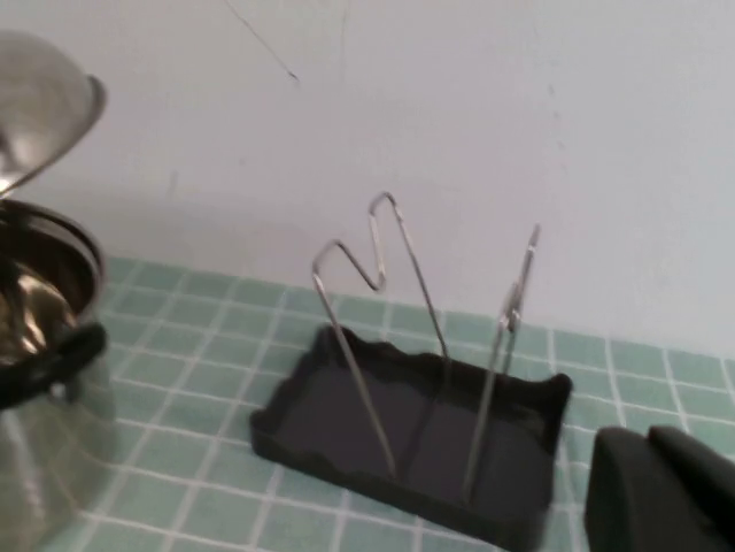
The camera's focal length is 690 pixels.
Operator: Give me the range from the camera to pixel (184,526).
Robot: around 43.6 cm
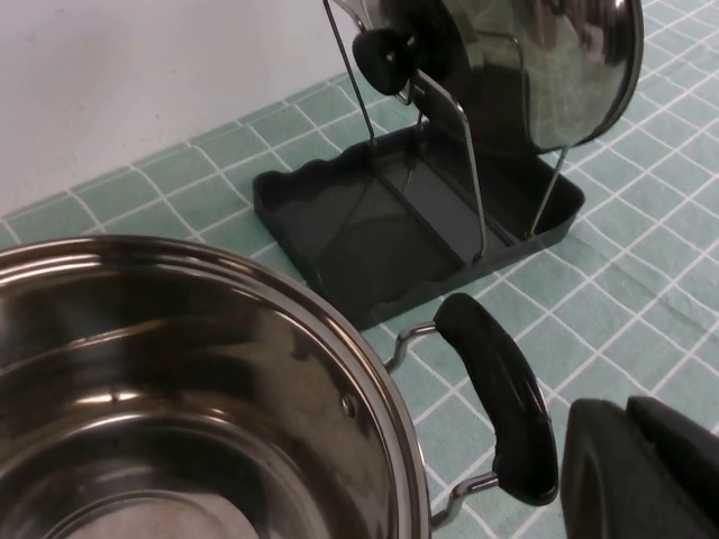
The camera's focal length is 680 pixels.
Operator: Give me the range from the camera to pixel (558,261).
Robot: around 50.7 cm
